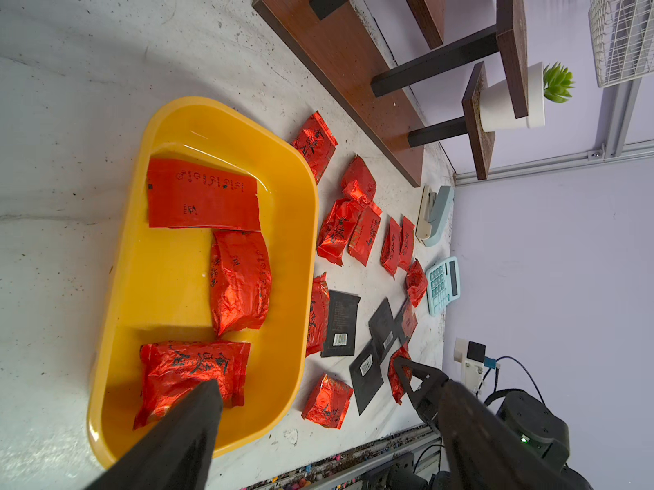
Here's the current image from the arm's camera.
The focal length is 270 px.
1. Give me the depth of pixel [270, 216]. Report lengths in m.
About 0.321 m from the camera.
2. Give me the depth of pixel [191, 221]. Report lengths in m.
About 0.238 m from the camera.
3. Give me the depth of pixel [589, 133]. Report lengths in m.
About 0.667 m from the camera.
